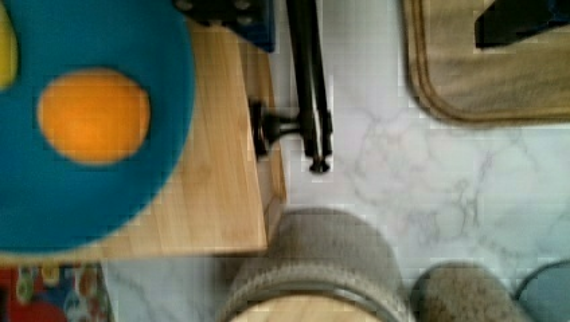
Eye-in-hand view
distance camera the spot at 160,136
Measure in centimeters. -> 25.9cm
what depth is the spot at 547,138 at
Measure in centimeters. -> 37.4cm
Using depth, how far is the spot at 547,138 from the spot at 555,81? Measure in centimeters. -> 5.3cm
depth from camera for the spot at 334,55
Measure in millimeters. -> 382mm
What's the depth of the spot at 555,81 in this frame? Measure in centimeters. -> 35.1cm
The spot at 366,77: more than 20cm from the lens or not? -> yep
